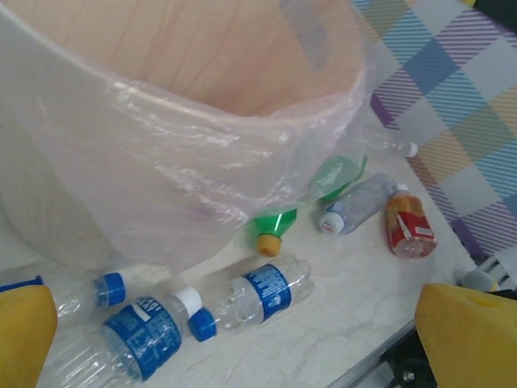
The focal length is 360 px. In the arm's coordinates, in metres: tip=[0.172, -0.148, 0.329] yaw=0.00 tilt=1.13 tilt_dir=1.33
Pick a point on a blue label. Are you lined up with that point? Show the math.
Blue label: at (270, 286)
Going straight down, the gripper lands: below the picture
Gap right in the picture ≈ 0.174 m
Gap up in the picture ≈ 0.100 m
Picture right, in the arm's axes = (cos(yaw), sin(yaw)) = (cos(0.00), sin(0.00)) = (1.000, 0.000)
Picture up, in the arm's axes = (-sin(yaw), cos(yaw)) = (0.000, 1.000)
Move = gap right × picture right + gap up × picture up = 0.174 × (1.000, 0.000) + 0.100 × (0.000, 1.000) = (0.174, 0.100) m
Goal = tip + move = (0.172, -0.148) + (0.174, 0.100) = (0.346, -0.048) m
Distance to move = √(0.174² + 0.100²) = 0.201 m
Lined up (within 0.02 m)? 0.201 ≥ 0.02, so no
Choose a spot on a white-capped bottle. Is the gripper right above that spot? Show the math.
White-capped bottle: at (121, 353)
Going straight down, the gripper lands: below the picture
Gap right in the picture ≈ 0.024 m
Gap up in the picture ≈ 0.025 m
Picture right, in the arm's axes = (cos(yaw), sin(yaw)) = (cos(0.00), sin(0.00)) = (1.000, 0.000)
Picture up, in the arm's axes = (-sin(yaw), cos(yaw)) = (0.000, 1.000)
Move = gap right × picture right + gap up × picture up = 0.024 × (1.000, 0.000) + 0.025 × (0.000, 1.000) = (0.024, 0.025) m
Goal = tip + move = (0.172, -0.148) + (0.024, 0.025) = (0.196, -0.123) m
Distance to move = √(0.024² + 0.025²) = 0.035 m
Lined up (within 0.02 m)? 0.035 ≥ 0.02, so no
